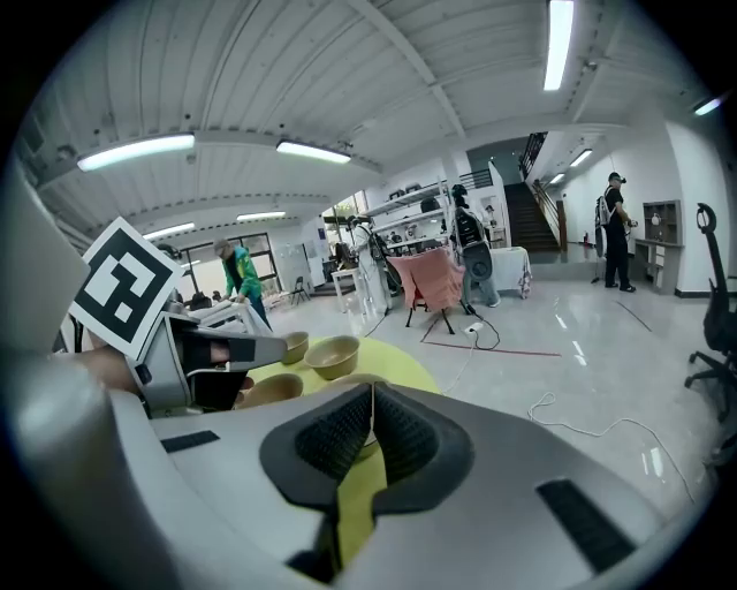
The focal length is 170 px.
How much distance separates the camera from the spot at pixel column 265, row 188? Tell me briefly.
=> 3.16 meters, roughly.
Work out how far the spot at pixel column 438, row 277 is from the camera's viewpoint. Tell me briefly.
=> Looks like 1.59 meters.
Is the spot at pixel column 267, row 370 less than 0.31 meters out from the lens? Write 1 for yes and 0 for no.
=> 0
